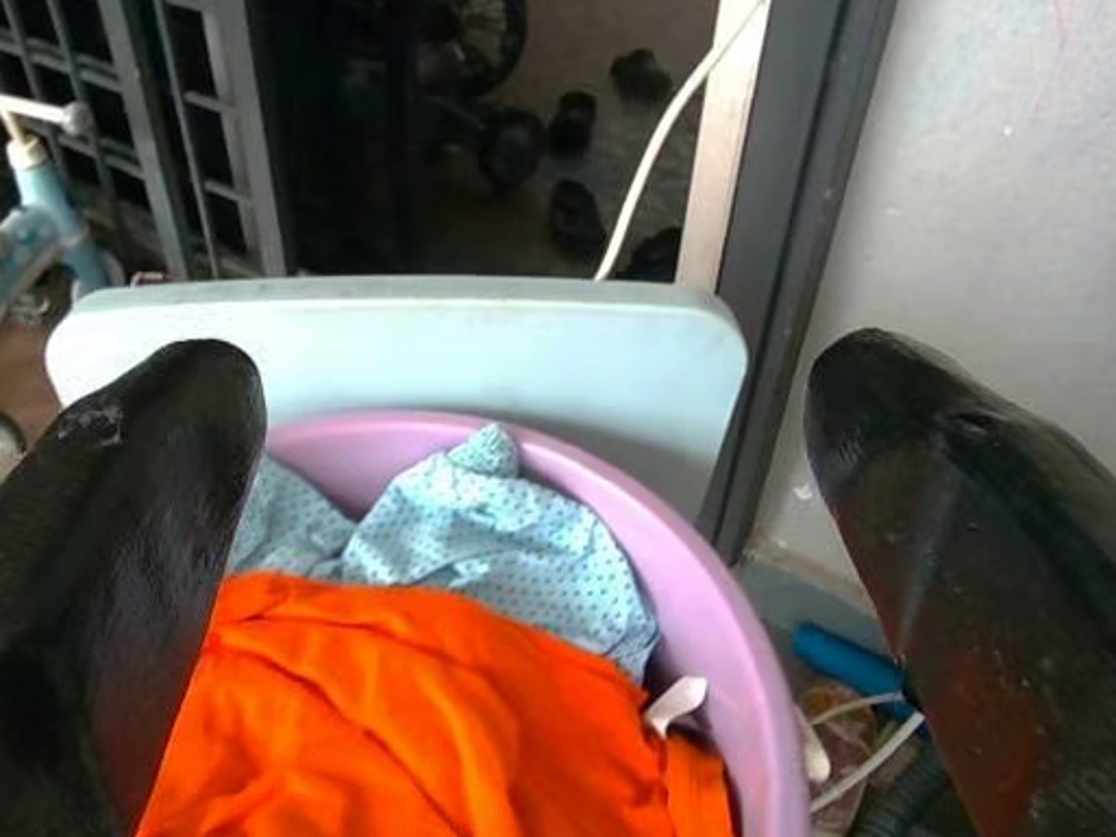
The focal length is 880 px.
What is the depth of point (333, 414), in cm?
49.4
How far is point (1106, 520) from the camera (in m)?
0.064
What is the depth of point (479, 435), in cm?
45.0
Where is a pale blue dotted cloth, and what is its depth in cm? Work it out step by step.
Location: (466, 525)
Edges: (447, 588), (490, 424)
Size in the image = √((490 − 447)² + (588 − 424)²) = 170 px
True size ≈ 8.4 cm
Depth = focal length × true size / size in the image = 880 × 8.4 / 170 = 43.5 cm
